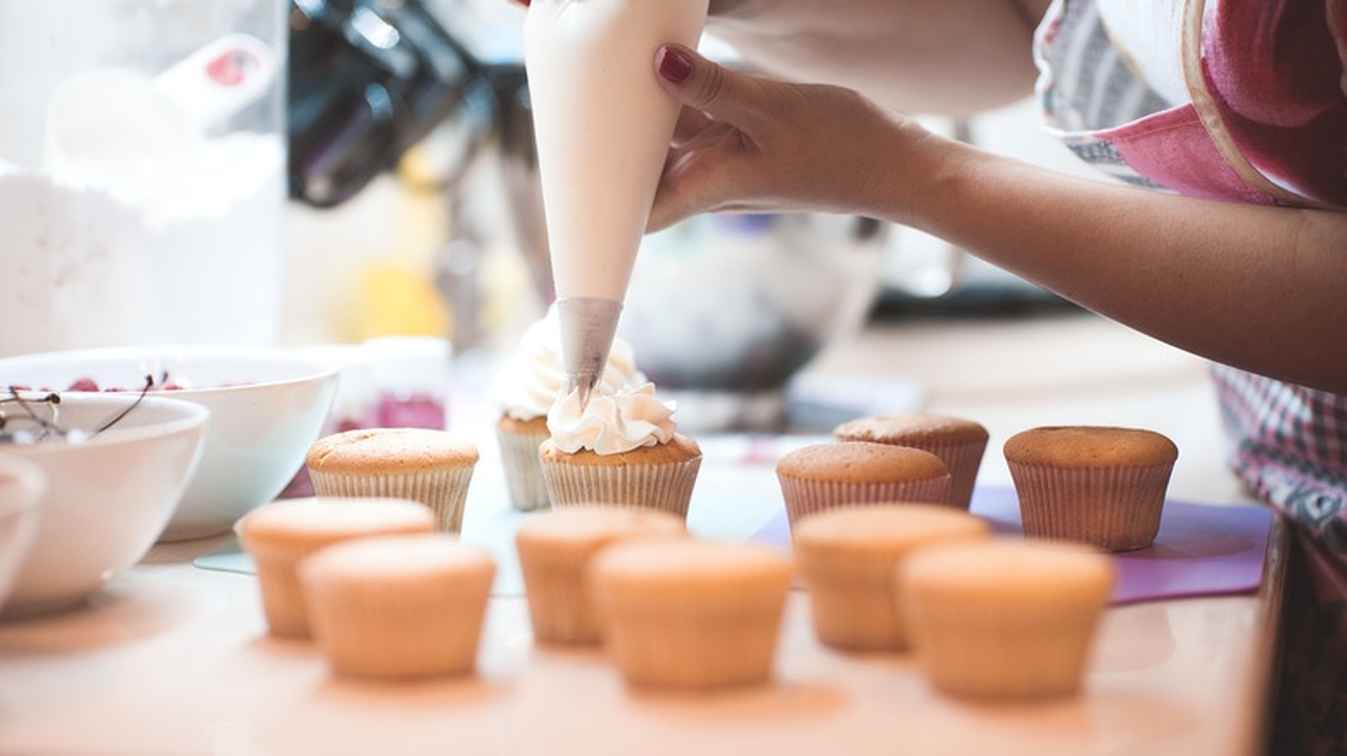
depth order the purple silicone mat at (1163, 565) vs point (109, 492) - farther: The purple silicone mat at (1163, 565).
depth difference (point (1150, 259) farther than the white paper cupcake liner at (693, 637)): 174 millimeters.
farther target (the frosted cupcake at (537, 399), the golden cupcake top at (1011, 570)): The frosted cupcake.
depth at the cupcake at (1004, 615): 610 millimeters.
d(the white paper cupcake liner at (693, 637), the cupcake at (1004, 615)): 99 millimeters.
